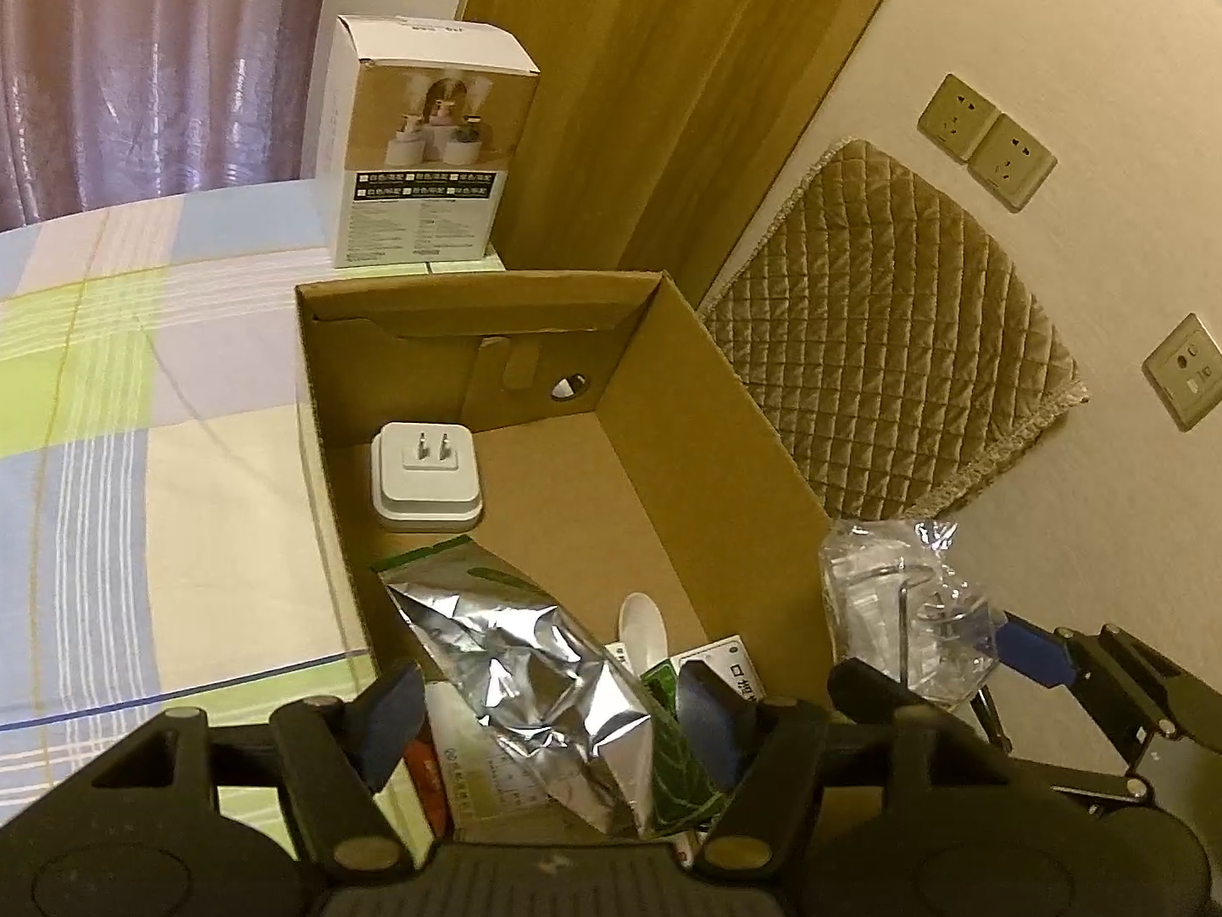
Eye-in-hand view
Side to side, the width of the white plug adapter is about 6.2 cm.
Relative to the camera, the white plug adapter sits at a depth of 35.3 cm.
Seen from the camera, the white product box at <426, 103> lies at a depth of 36.4 cm.
